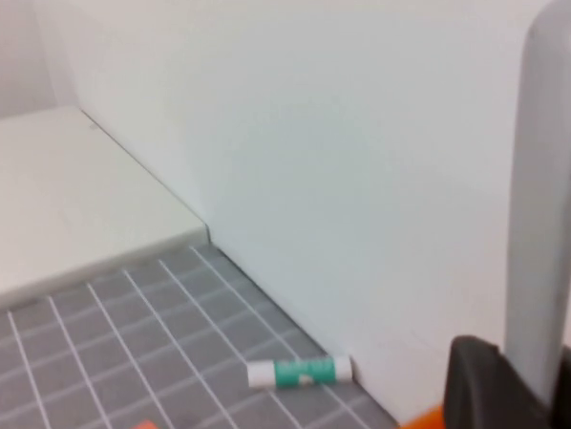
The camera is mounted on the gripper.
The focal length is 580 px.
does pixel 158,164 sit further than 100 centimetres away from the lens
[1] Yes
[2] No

2

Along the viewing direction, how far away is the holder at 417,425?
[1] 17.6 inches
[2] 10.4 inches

2

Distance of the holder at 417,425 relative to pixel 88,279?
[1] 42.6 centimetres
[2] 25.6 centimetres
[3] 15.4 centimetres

1

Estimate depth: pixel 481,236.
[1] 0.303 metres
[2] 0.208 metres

1

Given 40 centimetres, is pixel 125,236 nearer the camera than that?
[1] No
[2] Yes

1

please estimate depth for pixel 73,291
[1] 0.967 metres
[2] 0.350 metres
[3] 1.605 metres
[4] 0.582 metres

4

